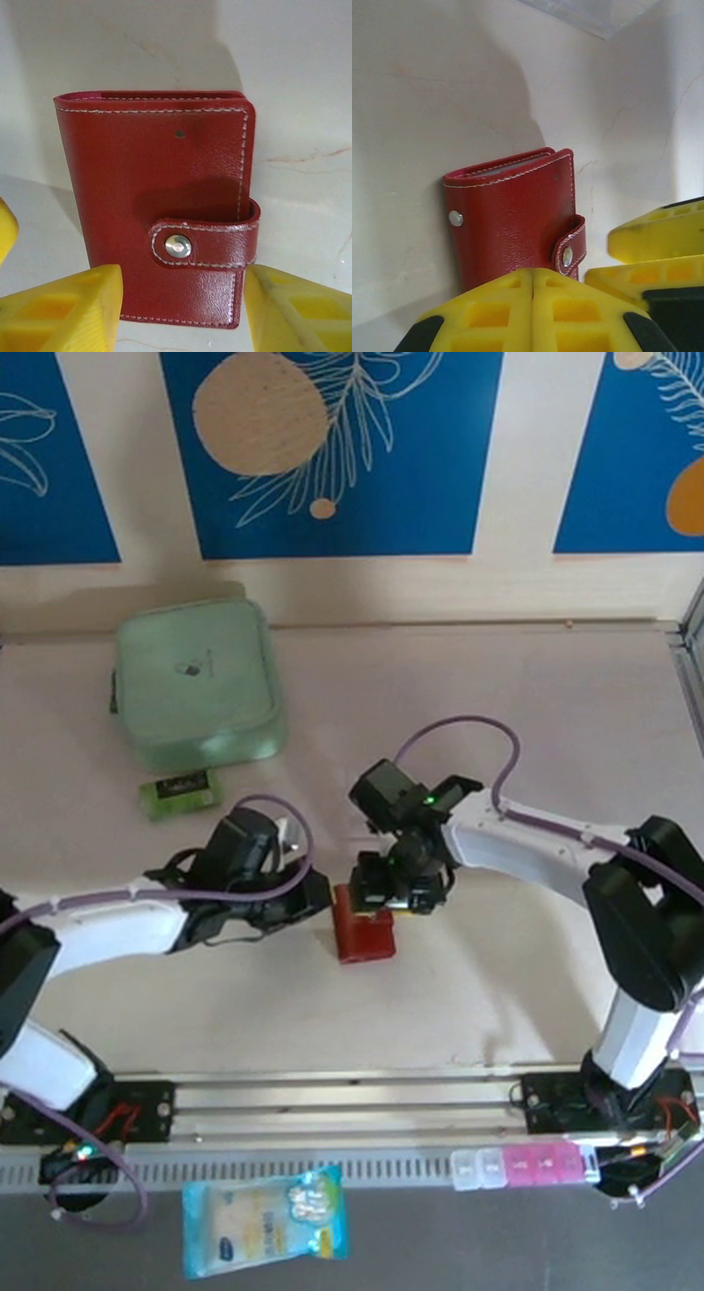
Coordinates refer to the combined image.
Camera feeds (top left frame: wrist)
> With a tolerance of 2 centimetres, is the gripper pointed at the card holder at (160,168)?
no
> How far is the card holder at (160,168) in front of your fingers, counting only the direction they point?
About 23 millimetres.
